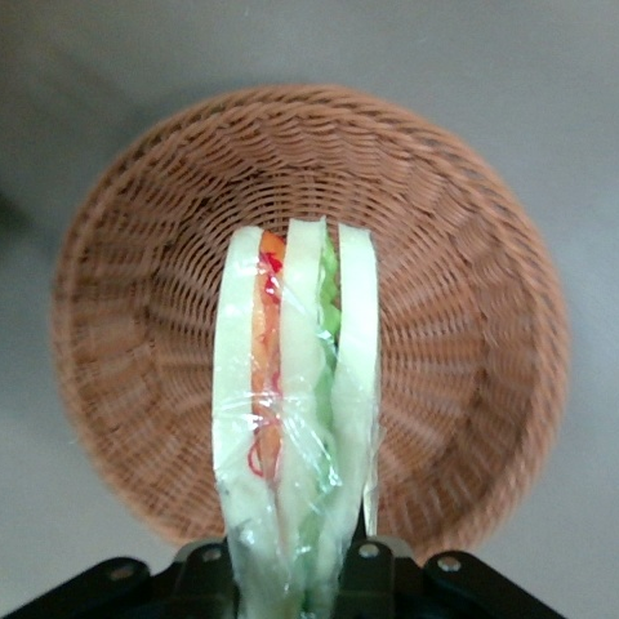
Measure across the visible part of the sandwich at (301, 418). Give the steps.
Real size ≈ 3.9 cm
Edges: (212, 418), (377, 418)
Size in pixels = 377 - 212 = 165 px
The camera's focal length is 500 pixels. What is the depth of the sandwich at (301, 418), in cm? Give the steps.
Distance from the camera = focal length · real size / size in pixels = 500 · 3.9 / 165 = 11.8 cm
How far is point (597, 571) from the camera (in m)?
0.347
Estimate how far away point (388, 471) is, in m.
0.330
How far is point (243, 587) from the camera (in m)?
0.106
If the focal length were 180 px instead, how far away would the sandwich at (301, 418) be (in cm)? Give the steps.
Distance from the camera = focal length · real size / size in pixels = 180 · 3.9 / 165 = 4.3 cm
